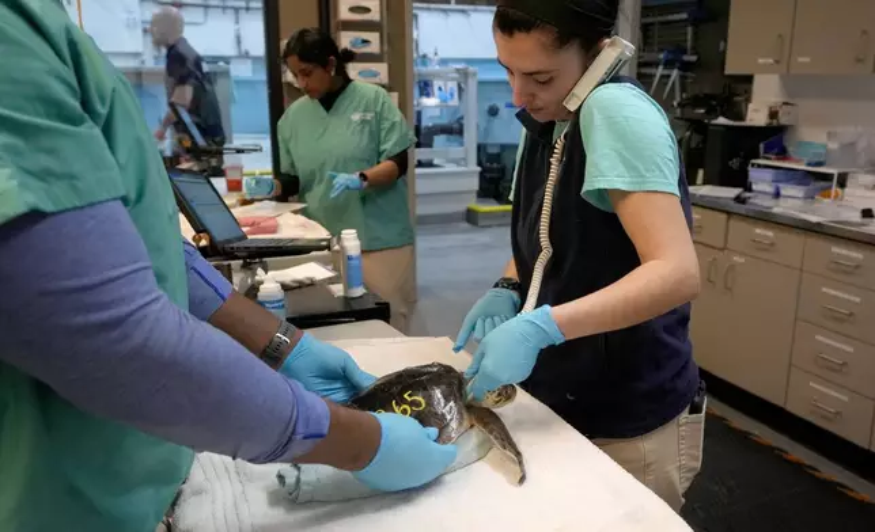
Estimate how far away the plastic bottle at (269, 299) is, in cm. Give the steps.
Edges: (264, 273), (285, 319)
True size ~ 11.9 cm
Size in pixels = sqrt((285 - 264)**2 + (319 - 273)**2) = 51 px
Focal length ~ 710 px
Depth = focal length * true size / size in pixels = 710 * 11.9 / 51 = 165.7 cm
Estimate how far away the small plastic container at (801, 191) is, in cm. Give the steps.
Edges: (778, 188), (831, 186)
True size ~ 22.9 cm
Size in pixels = sqrt((831 - 778)**2 + (188 - 186)**2) = 53 px
Depth = focal length * true size / size in pixels = 710 * 22.9 / 53 = 306.8 cm
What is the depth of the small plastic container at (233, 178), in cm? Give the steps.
Edges: (233, 165), (234, 192)
True size ~ 13.5 cm
Size in pixels = sqrt((234 - 233)**2 + (192 - 165)**2) = 27 px
Depth = focal length * true size / size in pixels = 710 * 13.5 / 27 = 355.0 cm
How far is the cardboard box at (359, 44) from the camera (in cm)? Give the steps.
Edges: (338, 41), (380, 42)
True size ~ 23.5 cm
Size in pixels = sqrt((380 - 338)**2 + (42 - 41)**2) = 42 px
Depth = focal length * true size / size in pixels = 710 * 23.5 / 42 = 397.3 cm
